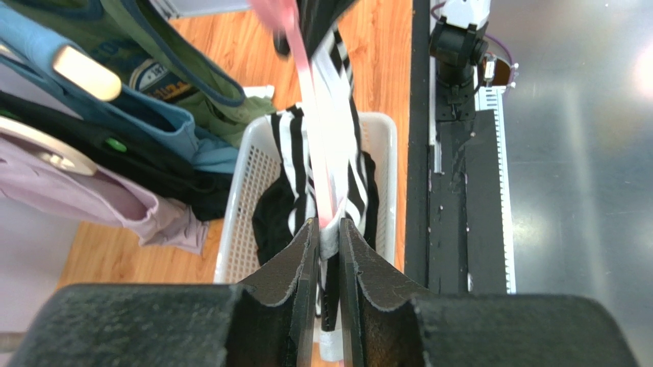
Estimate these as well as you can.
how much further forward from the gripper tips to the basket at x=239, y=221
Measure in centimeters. 22.2 centimeters.
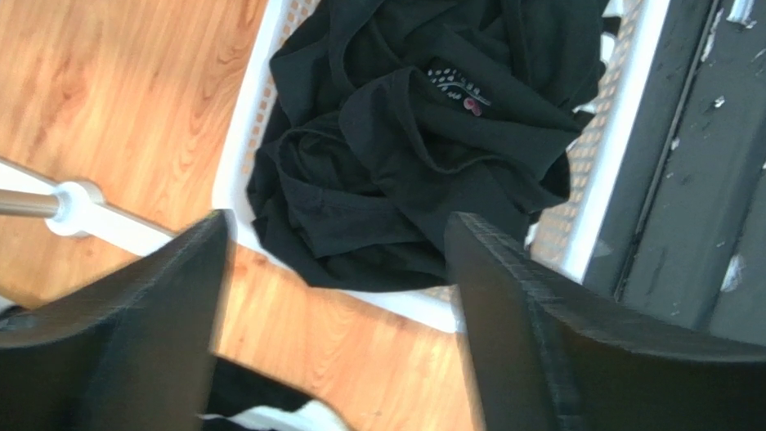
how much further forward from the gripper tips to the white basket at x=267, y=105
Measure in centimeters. 22.2 centimeters.
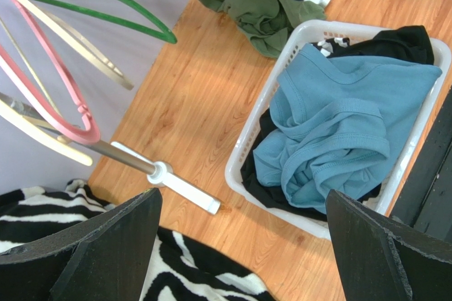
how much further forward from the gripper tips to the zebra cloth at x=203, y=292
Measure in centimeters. 6.5 centimeters.
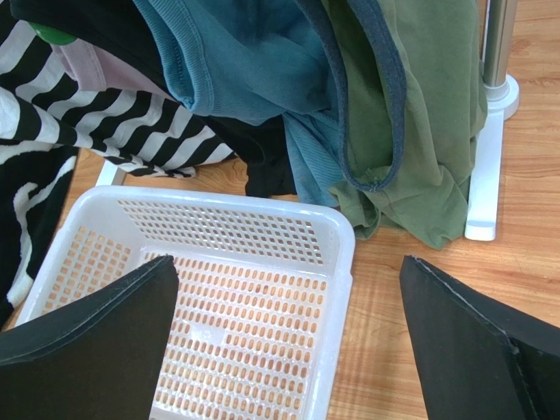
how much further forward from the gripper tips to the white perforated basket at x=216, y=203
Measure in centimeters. 22.4 centimeters.
